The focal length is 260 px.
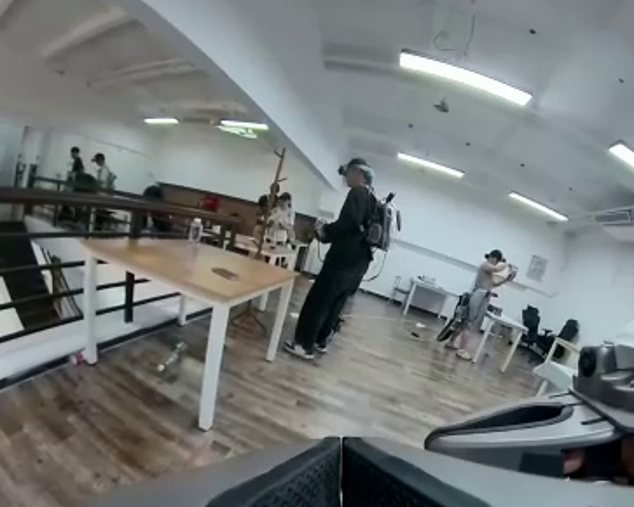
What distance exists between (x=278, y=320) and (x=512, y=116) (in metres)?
3.933

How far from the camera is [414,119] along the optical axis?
164.09 inches

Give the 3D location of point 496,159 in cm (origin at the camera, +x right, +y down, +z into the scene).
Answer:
(318.5, -182.9, 421.4)

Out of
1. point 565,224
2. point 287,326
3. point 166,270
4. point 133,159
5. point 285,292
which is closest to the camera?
point 166,270

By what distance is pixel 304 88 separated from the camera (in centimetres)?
340.5

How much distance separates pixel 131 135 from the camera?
6.115 meters

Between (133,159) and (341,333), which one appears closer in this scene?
(341,333)

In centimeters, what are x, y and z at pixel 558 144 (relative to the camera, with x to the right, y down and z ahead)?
(337.0, -176.2, 293.7)

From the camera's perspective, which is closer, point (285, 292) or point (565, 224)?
point (285, 292)

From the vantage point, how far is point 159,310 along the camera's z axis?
7.084ft

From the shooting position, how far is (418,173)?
5621 mm

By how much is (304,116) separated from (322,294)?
2.680 metres

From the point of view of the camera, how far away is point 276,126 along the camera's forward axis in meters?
3.094

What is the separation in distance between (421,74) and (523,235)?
4282 mm

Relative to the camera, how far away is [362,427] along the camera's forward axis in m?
1.446

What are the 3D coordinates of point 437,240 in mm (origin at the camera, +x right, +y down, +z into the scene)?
(2614, -350, 5501)

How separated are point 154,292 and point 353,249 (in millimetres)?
1774

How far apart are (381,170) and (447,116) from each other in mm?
2189

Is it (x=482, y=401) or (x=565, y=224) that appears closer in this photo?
(x=482, y=401)

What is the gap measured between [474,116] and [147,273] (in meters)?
4.332

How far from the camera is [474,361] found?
10.628 feet

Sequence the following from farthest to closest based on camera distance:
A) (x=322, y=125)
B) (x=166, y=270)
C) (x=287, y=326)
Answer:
(x=322, y=125), (x=287, y=326), (x=166, y=270)

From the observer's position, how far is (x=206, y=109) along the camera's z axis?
5739 mm
